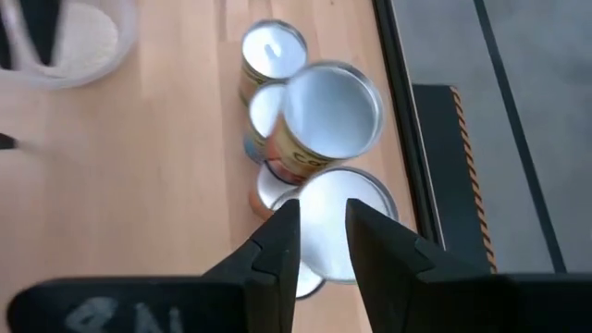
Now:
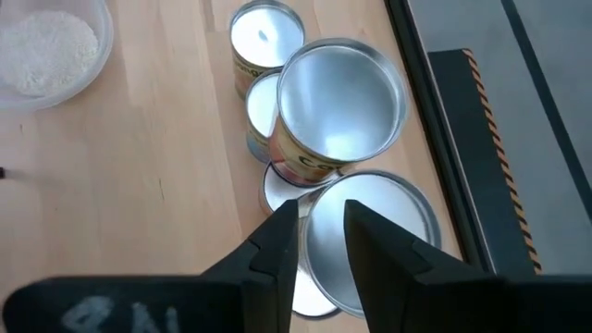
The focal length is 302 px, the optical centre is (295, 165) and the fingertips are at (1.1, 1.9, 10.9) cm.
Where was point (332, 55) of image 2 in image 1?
[330, 75]
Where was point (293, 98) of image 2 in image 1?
[296, 104]
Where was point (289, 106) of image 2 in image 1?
[293, 111]
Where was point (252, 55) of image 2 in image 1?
[260, 65]
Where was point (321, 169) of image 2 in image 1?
[310, 165]
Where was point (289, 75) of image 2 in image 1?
[295, 86]
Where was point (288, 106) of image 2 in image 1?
[291, 110]
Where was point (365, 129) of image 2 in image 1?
[350, 136]
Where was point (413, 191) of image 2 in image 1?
[380, 187]
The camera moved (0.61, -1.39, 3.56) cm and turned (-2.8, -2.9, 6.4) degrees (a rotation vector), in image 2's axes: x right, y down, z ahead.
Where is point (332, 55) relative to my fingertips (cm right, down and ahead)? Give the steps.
In image 1: (330, 75)
Lens distortion: small
Without the rotation = (330, 75) rotated by (2.8, 2.9, -6.4) degrees = (335, 54)
Disparity in x = 335 - 332 = 3 px, too small to triangulate
Estimated depth: about 15.1 cm
Right of the camera = (x - centre x) * depth / focal length = (332 - 295) * 15.1 / 302 = 1.8 cm
Down from the camera = (y - centre y) * depth / focal length = (55 - 165) * 15.1 / 302 = -5.5 cm
From the fingertips = (right, down, depth) - fingertips = (1.8, -5.5, 15.1) - (1.1, 1.9, 10.9) = (0.7, -7.4, 4.2) cm
Between the fingers? no
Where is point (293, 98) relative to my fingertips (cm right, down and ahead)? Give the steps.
In image 1: (296, 104)
Lens distortion: small
Without the rotation = (296, 104) rotated by (2.8, 2.9, -6.4) degrees = (304, 88)
Disparity in x = 304 - 293 = 11 px
Pixels from centre = 304 - 295 = 9 px
Depth = (focal length * move right - pixels from centre * move ahead) / disparity = (302 * 0.61 - 9 * 3.56) / 11 = (184.22 - 32.04) / 11 = 152.18 / 11 = 13.8 cm
Right of the camera = (x - centre x) * depth / focal length = (293 - 295) * 13.8 / 302 = -0.1 cm
Down from the camera = (y - centre y) * depth / focal length = (98 - 165) * 13.8 / 302 = -3.1 cm
From the fingertips = (right, down, depth) - fingertips = (-0.1, -3.1, 13.8) - (1.1, 1.9, 10.9) = (-1.2, -5.0, 2.9) cm
Between the fingers? no
